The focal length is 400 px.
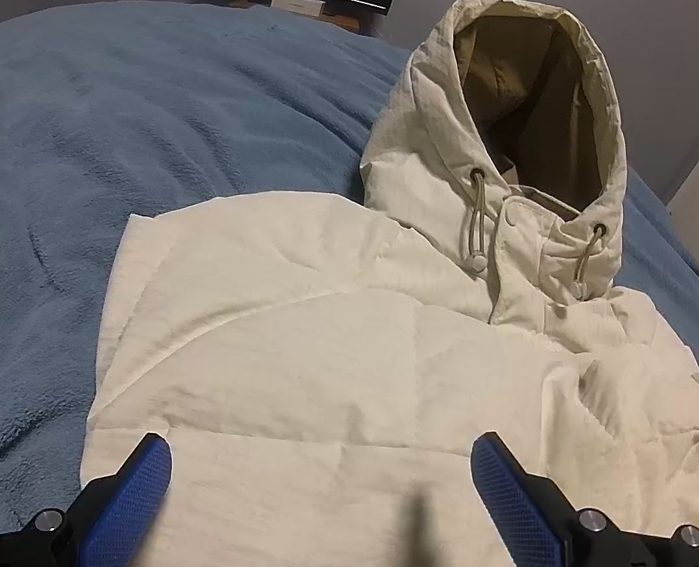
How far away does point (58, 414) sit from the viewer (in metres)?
0.15

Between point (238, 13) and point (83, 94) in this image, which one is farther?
point (238, 13)

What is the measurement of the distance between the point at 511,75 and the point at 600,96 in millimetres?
103

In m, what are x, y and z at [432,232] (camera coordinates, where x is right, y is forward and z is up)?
(0.061, 0.292, 0.039)

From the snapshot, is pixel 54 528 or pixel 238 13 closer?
pixel 54 528

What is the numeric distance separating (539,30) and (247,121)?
326 mm

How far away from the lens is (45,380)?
0.506ft

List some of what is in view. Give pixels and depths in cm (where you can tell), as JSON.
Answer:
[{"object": "cream hooded jacket", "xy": [322, 374]}, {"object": "hood", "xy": [524, 121], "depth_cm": 38.7}]

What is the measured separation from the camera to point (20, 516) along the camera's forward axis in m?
0.11

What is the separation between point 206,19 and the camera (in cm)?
60.8

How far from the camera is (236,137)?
36.2cm

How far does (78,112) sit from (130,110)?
0.06 metres

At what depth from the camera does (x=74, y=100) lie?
1.105ft

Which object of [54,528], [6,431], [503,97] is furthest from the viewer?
[503,97]

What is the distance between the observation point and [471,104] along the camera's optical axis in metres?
0.39

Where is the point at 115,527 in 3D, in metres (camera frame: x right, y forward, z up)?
(-0.053, 0.067, -0.054)

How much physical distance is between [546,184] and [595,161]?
0.06m

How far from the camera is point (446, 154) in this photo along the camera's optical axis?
30.0cm
